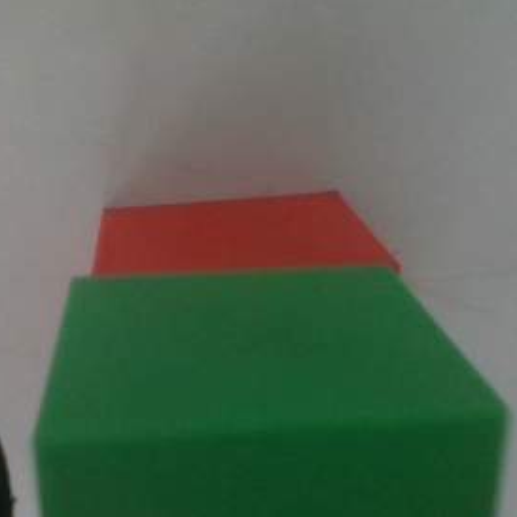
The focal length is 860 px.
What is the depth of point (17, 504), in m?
0.18
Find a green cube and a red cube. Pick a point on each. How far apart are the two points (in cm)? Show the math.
Green cube: pixel (267, 436), depth ~ 8.1 cm
Red cube: pixel (237, 233), depth ~ 15.2 cm
Gap in the image plane ~ 2.3 cm
Depth gap = 15.2 - 8.1 = 7.1 cm
Total distance = sqrt(gap in the image plane**2 + depth gap**2) = sqrt(2.3**2 + 7.1**2) = 7.5 cm
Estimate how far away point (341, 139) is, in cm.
16.9
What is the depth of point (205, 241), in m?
0.15
